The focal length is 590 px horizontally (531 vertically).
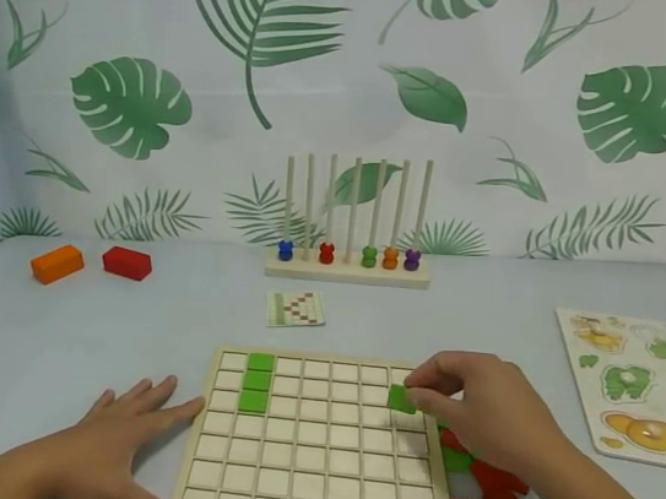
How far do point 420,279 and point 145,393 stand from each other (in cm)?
38.0

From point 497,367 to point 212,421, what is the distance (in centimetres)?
25.8

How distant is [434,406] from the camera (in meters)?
0.502

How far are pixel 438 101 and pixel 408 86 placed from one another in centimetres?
3.9

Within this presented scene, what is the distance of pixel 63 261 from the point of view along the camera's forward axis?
726 millimetres

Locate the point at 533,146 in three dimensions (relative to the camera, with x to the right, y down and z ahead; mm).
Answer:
(233, -136, 735)

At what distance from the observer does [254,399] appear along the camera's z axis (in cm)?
57.9

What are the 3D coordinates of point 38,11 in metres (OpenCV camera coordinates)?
(-0.325, -0.293, 0.607)

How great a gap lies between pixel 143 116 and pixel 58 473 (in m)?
0.453

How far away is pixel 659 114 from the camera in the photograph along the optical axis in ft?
2.288

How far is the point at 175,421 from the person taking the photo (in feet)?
1.743

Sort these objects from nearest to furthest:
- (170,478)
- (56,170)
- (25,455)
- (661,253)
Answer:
(25,455) → (170,478) → (56,170) → (661,253)

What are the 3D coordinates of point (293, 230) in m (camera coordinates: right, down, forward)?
(-0.052, -0.028, 0.776)

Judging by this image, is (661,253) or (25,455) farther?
(661,253)

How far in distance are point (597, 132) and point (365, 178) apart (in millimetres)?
268

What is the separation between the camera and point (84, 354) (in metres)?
0.614

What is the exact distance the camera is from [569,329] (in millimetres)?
715

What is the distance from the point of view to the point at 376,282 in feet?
2.552

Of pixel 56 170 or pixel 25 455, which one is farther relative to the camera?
pixel 56 170

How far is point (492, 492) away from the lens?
20.54 inches

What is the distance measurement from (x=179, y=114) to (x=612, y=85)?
491 millimetres

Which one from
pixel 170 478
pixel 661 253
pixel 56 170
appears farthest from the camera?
pixel 661 253

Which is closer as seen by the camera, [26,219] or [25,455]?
[25,455]
